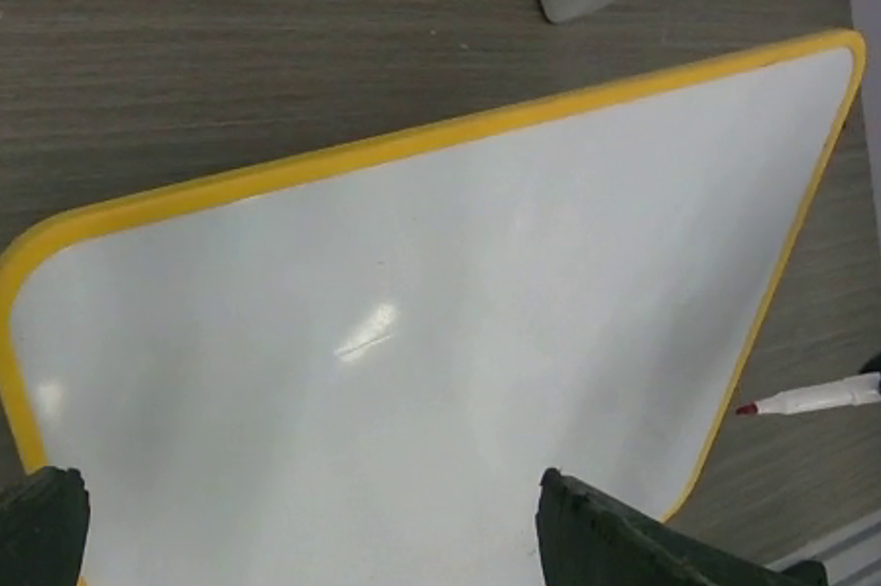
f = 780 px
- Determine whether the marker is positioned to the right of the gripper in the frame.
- Yes
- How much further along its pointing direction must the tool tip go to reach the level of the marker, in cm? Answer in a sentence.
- That'd be 8 centimeters.
